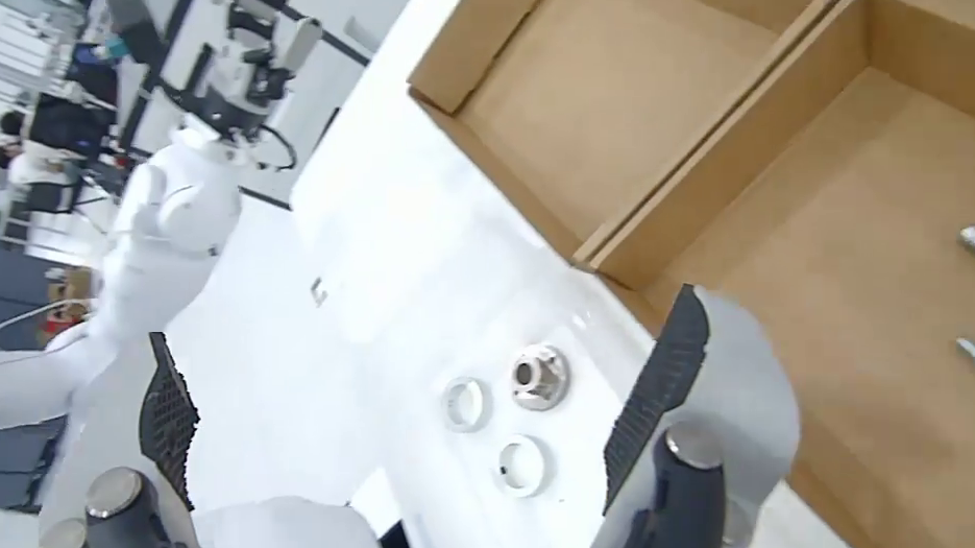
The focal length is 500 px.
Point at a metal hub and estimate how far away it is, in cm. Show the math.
Location: (540, 377)
Edges: (539, 344), (539, 411)
Apparent span = 411 - 344 = 67 px
Physical span ≈ 5.5 cm
Depth = focal length · physical span / apparent span = 500 · 5.5 / 67 = 41.0 cm
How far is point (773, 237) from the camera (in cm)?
31.4
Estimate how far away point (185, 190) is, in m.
0.498
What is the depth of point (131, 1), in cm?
40.6
